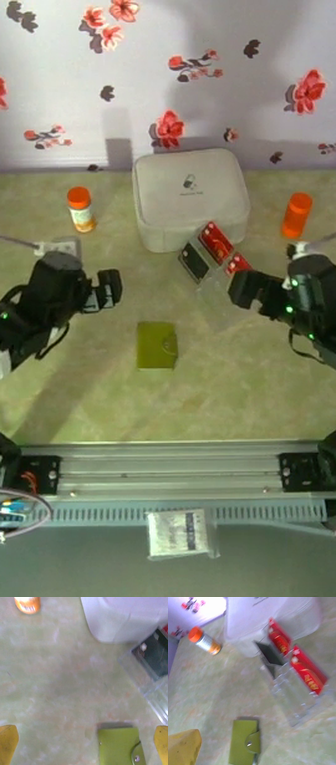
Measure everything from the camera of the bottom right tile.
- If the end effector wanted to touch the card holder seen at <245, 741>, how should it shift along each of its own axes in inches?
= left 2.0, down 7.7 and forward 6.5
